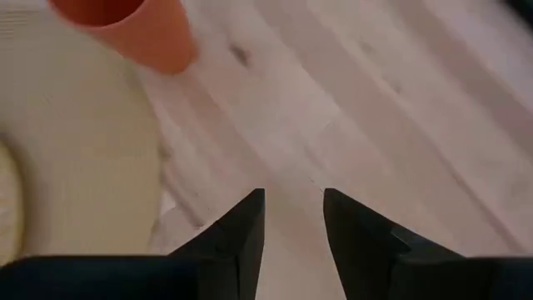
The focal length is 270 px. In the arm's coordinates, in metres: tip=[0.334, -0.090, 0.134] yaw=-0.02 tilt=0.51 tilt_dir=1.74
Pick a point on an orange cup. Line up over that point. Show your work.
Orange cup: pixel (141, 26)
Spot straight below the gripper: (295, 193)
Error right in the image ~ -0.100 m
Error up in the image ~ 0.110 m
Image right, in the arm's axes = (cos(yaw), sin(yaw)) = (cos(-0.02), sin(-0.02)) = (1.000, -0.020)
Image up, in the arm's axes = (-sin(yaw), cos(yaw)) = (0.020, 1.000)
Move = error right * image right + error up * image up = -0.100 * (1.000, -0.020) + 0.110 * (0.020, 1.000) = (-0.098, 0.112) m
New position = tip + move = (0.334, -0.090) + (-0.098, 0.112) = (0.236, 0.022) m
Distance to move = sqrt((-0.098)**2 + 0.112**2) = 0.149 m
Already lined up (within 0.02 m)? 0.149 >= 0.02, so no
